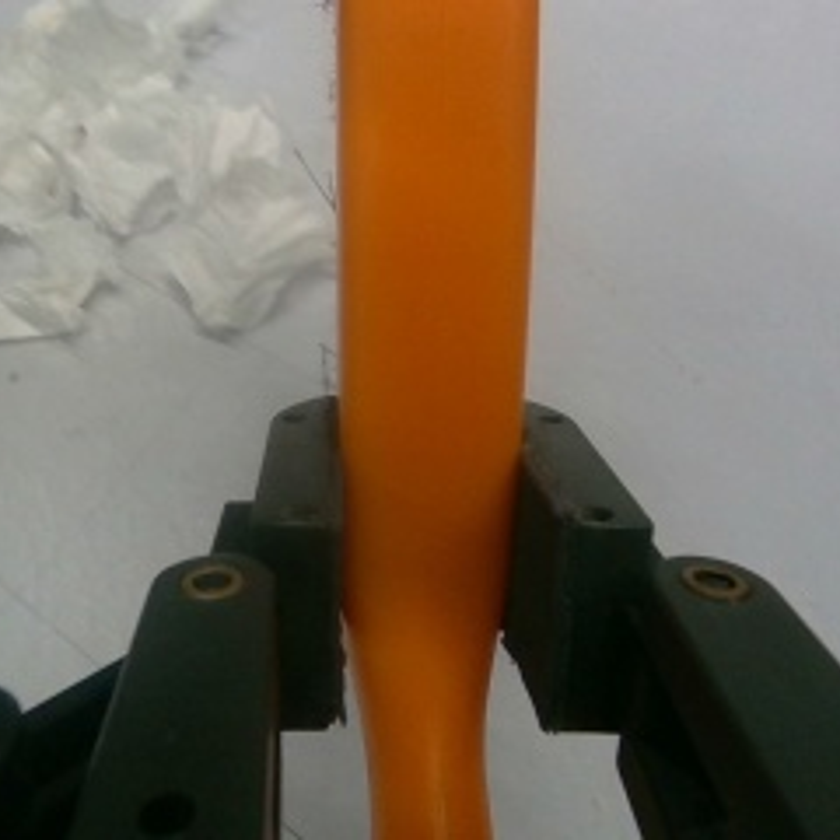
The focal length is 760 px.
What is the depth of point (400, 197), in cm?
8.2
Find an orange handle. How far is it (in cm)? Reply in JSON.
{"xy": [435, 54], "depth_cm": 8.0}
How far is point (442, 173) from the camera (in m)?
0.082
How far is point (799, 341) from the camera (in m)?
0.204
